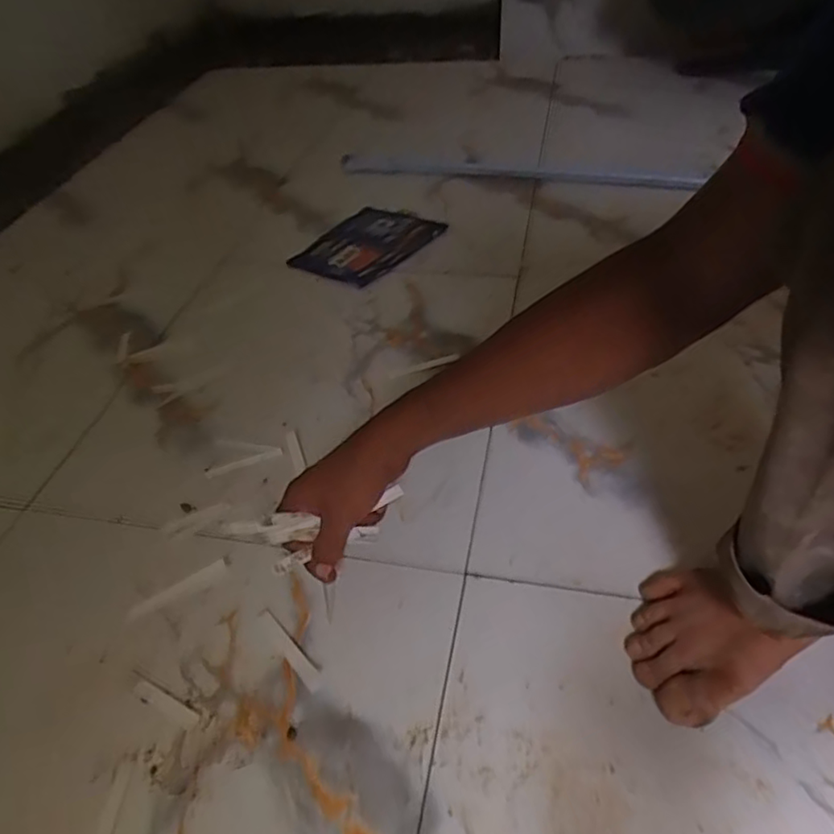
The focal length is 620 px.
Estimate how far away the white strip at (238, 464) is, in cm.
70.7
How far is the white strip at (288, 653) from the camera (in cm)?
55.8
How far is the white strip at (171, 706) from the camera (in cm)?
53.0
